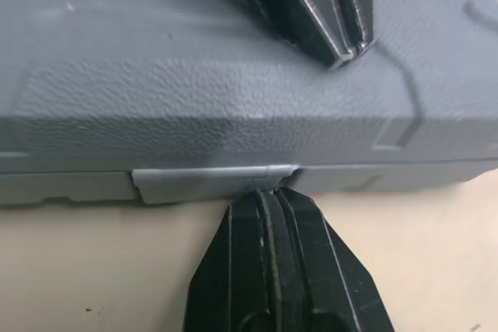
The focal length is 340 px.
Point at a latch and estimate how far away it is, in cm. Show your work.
Position in the image: (203, 183)
Edges: (135, 187), (279, 182)
Size in the image = √((279 - 135)² + (187 - 182)²) = 144 px
Real size ≈ 3.5 cm
Depth = focal length × real size / size in the image = 340 × 3.5 / 144 = 8.3 cm
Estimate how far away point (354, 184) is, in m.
0.10
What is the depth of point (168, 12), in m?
0.08
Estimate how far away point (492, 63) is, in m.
0.09
